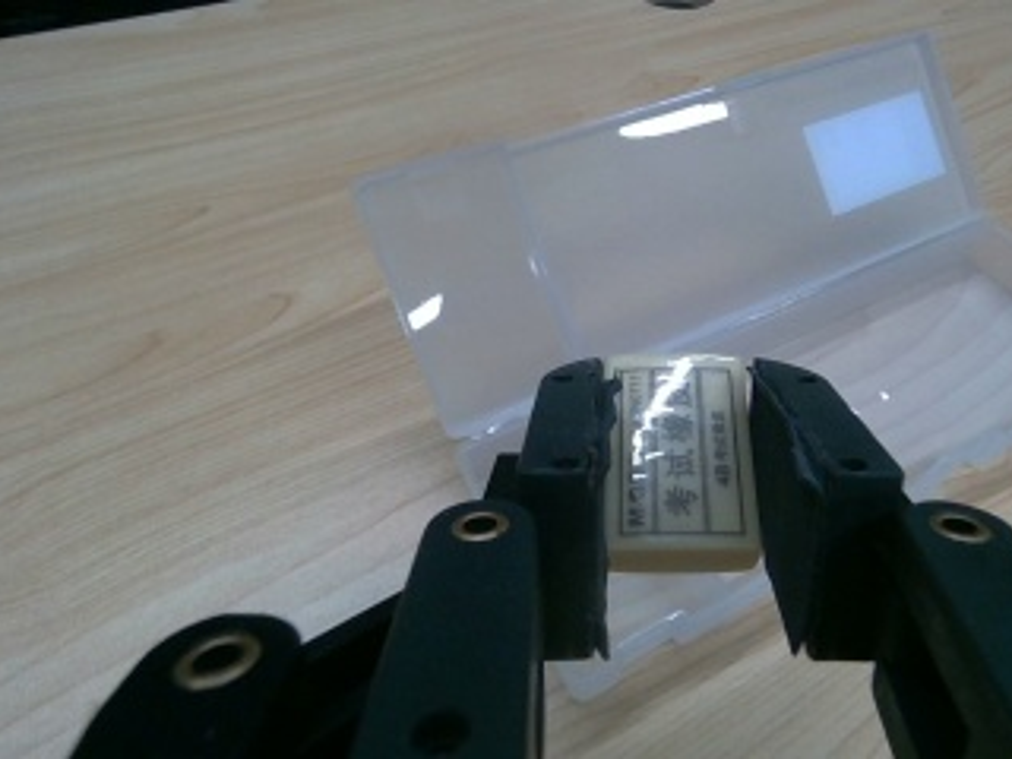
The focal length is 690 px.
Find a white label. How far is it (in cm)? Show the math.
Pixel: (880, 150)
Endpoints: (861, 108), (890, 195)
Apparent size = √((890 - 861)² + (195 - 108)²) = 92 px
Physical size ≈ 3.2 cm
Depth = focal length × physical size / apparent size = 690 × 3.2 / 92 = 24.0 cm
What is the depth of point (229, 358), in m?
0.23
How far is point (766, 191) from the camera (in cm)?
22.5
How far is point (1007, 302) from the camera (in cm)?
25.5
